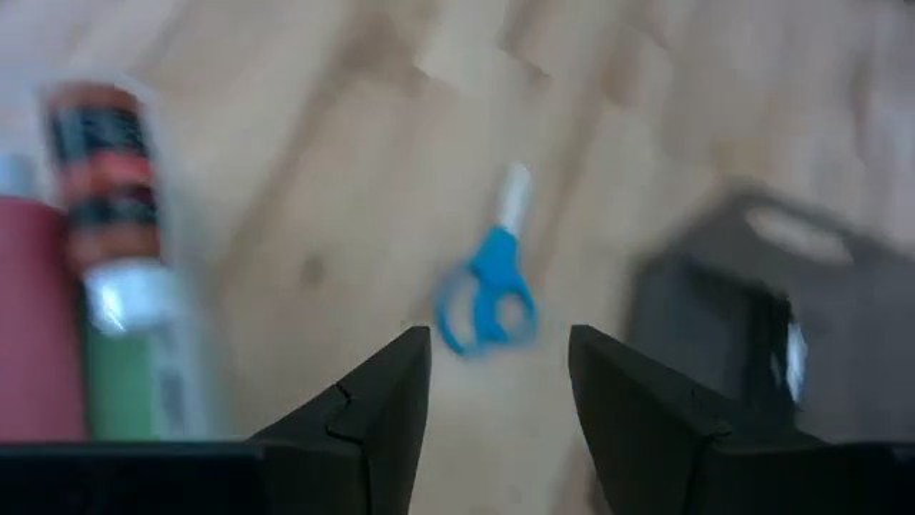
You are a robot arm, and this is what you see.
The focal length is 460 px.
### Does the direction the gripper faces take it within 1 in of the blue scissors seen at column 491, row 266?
No

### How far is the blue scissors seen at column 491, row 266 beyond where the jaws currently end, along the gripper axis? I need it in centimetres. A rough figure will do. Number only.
17

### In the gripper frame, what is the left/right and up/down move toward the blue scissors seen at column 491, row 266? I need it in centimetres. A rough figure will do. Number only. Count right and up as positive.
(1, -4)

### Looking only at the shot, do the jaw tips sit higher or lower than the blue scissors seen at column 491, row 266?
Lower

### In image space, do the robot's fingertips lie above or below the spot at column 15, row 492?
Above

